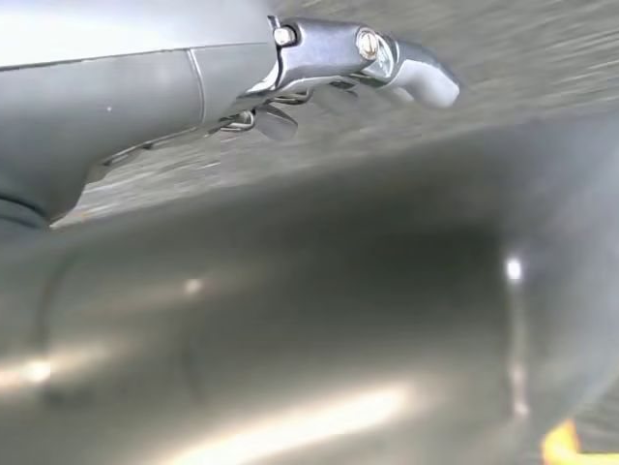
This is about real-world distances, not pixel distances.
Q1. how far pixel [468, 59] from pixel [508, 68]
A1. My estimate is 3.7 cm.

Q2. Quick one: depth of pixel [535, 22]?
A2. Its depth is about 35.6 cm.

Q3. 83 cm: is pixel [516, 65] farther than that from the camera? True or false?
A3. false

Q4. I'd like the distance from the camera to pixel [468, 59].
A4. About 38.9 cm from the camera.

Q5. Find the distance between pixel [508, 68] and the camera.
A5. 37.6 cm or so.

